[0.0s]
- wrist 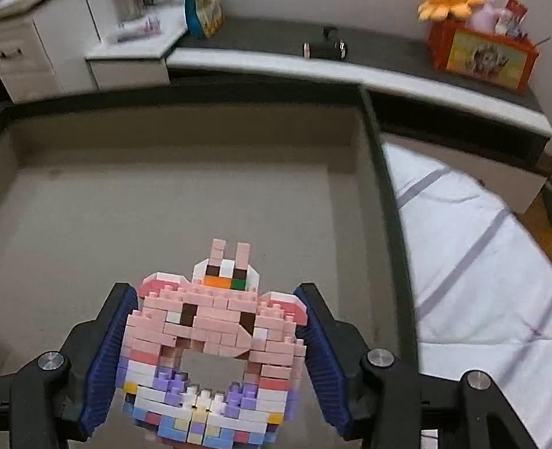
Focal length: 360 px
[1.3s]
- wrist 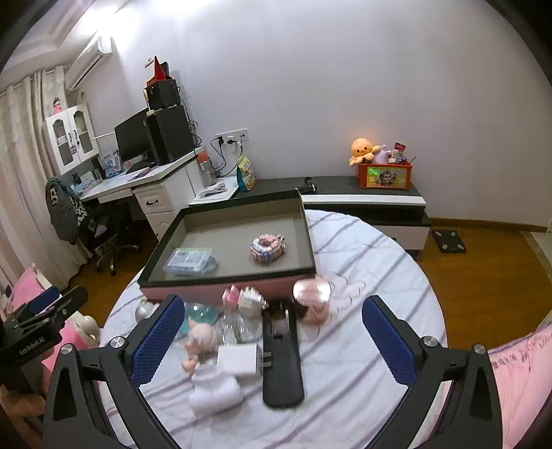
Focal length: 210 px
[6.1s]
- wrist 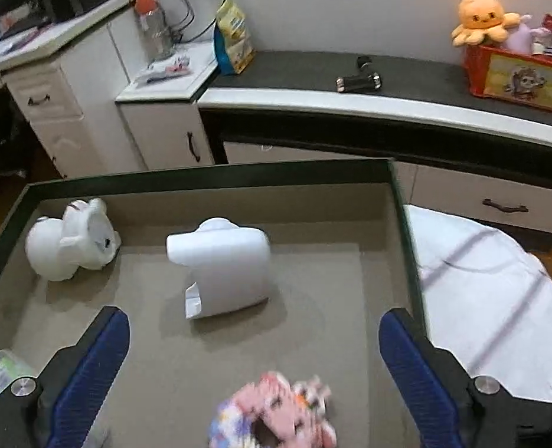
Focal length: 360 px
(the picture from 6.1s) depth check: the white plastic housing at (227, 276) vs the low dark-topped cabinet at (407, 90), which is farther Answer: The low dark-topped cabinet
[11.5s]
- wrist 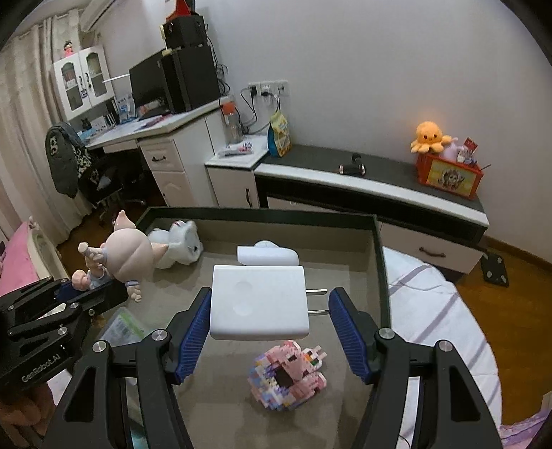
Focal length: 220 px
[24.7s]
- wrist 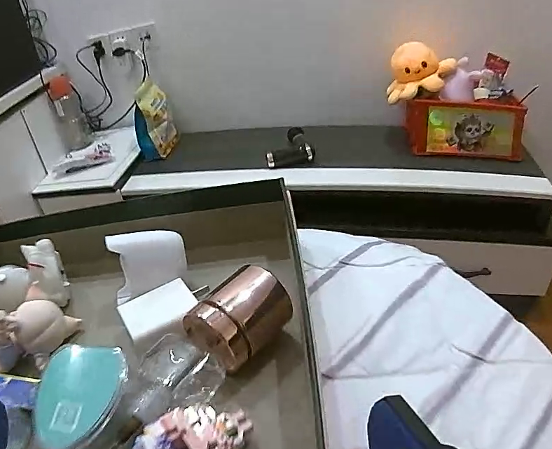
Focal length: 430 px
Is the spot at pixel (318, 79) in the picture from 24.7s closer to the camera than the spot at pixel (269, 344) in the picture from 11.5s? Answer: No
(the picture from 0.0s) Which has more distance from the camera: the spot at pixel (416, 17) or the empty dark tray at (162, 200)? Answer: The spot at pixel (416, 17)
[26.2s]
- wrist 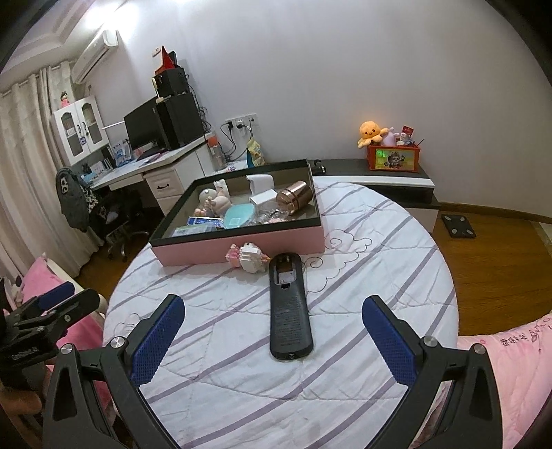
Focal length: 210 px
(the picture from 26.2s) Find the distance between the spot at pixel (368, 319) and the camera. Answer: 9.8 cm
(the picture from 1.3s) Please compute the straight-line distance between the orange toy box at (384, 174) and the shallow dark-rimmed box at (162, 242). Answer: 116.8 cm
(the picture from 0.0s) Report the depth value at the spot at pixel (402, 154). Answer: 25.1 cm
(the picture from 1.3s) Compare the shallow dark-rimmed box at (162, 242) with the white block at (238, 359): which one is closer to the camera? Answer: The white block
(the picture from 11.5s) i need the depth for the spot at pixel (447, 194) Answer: 78.0 cm
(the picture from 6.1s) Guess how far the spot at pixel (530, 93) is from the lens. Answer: 79.5 cm
